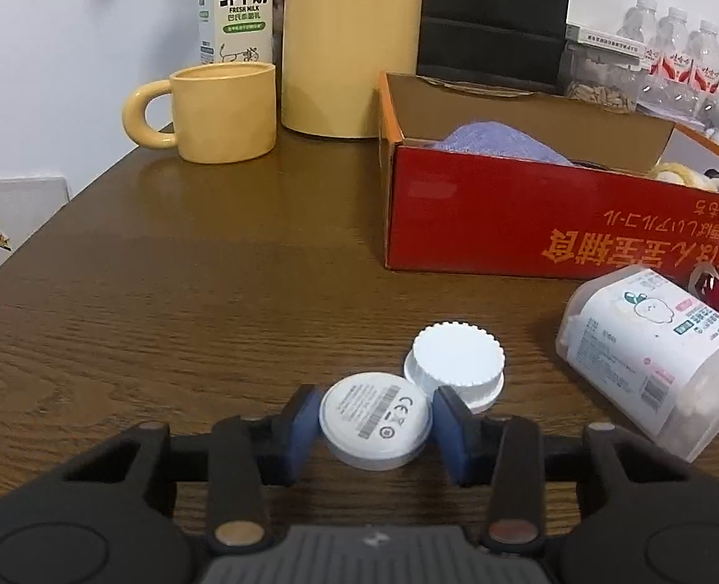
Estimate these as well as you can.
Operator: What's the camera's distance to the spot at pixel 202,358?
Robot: I'd estimate 7.7 in.
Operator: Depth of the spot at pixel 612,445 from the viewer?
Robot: 3.3 in from the camera.
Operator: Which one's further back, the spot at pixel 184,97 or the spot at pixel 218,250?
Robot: The spot at pixel 184,97 is farther.
